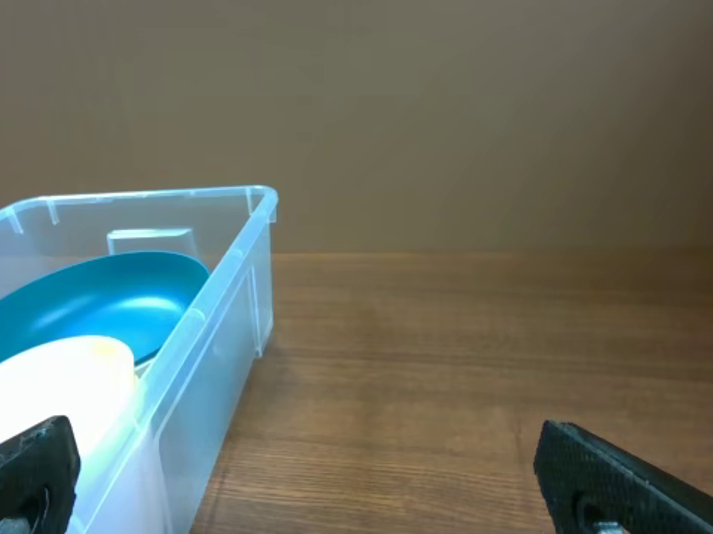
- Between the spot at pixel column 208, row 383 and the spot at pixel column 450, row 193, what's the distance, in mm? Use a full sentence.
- The distance of the spot at pixel column 208, row 383 from the spot at pixel column 450, row 193 is about 411 millimeters.
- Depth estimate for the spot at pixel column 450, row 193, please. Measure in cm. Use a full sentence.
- The spot at pixel column 450, row 193 sits 59.3 centimeters from the camera.
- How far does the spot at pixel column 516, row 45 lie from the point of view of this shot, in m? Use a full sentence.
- The spot at pixel column 516, row 45 has a depth from the camera of 0.509 meters.
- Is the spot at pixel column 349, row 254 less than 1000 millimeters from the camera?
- yes
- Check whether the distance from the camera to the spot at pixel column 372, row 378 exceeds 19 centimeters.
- yes
